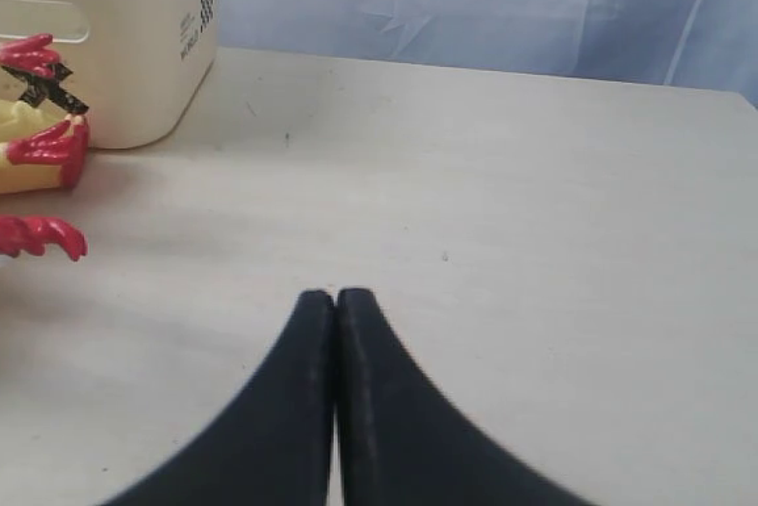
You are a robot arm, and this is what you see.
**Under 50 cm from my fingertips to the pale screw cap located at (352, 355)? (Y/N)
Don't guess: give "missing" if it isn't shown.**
missing

